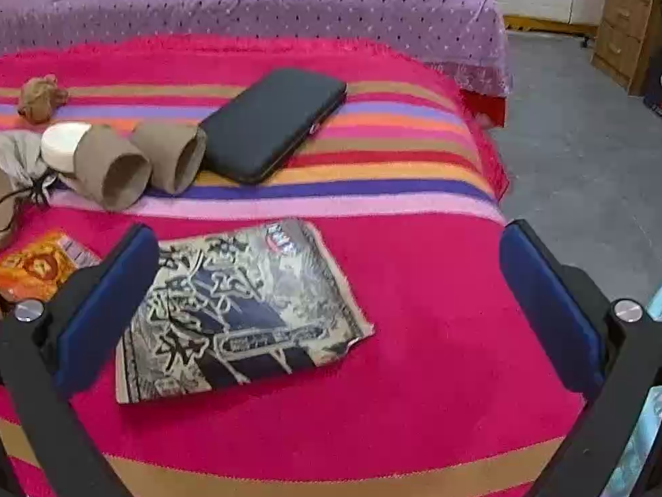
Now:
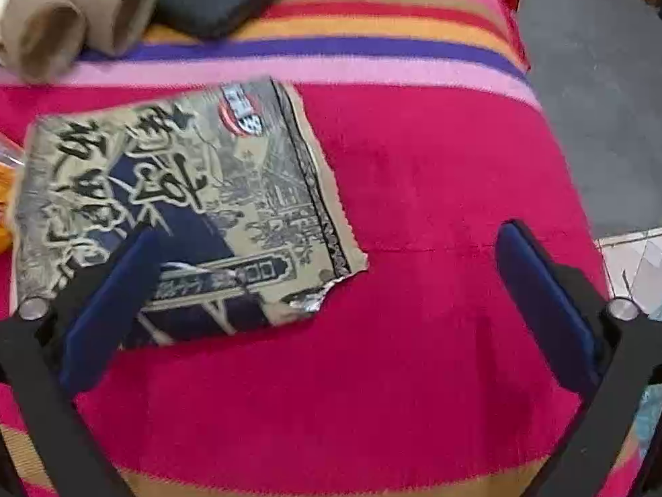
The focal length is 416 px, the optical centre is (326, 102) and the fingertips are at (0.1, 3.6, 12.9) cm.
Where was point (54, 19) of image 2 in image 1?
[125, 163]
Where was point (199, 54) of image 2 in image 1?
[241, 196]
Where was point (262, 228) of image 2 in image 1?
[304, 309]
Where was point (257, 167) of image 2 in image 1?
[296, 274]
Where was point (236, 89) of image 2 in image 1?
[275, 226]
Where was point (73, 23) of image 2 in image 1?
[141, 167]
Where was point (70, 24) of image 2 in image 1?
[138, 167]
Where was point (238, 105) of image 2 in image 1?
[279, 237]
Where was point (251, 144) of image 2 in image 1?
[290, 261]
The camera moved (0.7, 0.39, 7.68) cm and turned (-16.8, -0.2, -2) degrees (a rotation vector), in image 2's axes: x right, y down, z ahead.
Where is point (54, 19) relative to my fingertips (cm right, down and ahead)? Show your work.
Same point in image 1: (125, 163)
Lens distortion: too large to triangulate
Depth ≈ 17.3 cm
Right of the camera ≈ -13.7 cm
Down from the camera ≈ -4.1 cm
From the fingertips = (right, down, depth) − fingertips = (-13.7, -4.1, 17.3) − (0.1, 3.6, 12.9) = (-13.8, -7.7, 4.4) cm
Between the fingers? no
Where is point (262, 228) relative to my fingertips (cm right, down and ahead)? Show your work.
Same point in image 1: (304, 309)
Lens distortion: too large to triangulate
Depth ≈ 12.0 cm
Right of the camera ≈ -1.9 cm
Down from the camera ≈ 3.8 cm
From the fingertips = (right, down, depth) − fingertips = (-1.9, 3.8, 12.0) − (0.1, 3.6, 12.9) = (-2.0, 0.2, -0.9) cm
Between the fingers? maybe
